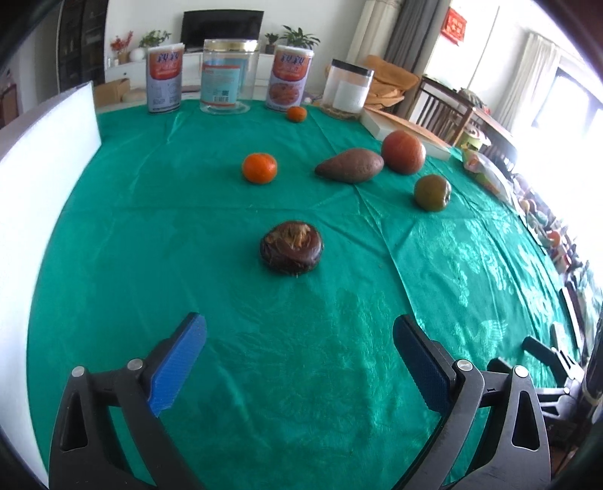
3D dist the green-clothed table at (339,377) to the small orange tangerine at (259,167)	18.0 cm
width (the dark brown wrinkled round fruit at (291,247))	4.3 cm
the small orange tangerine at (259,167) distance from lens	20.0 cm
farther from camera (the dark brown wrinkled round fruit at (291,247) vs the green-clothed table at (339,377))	The dark brown wrinkled round fruit
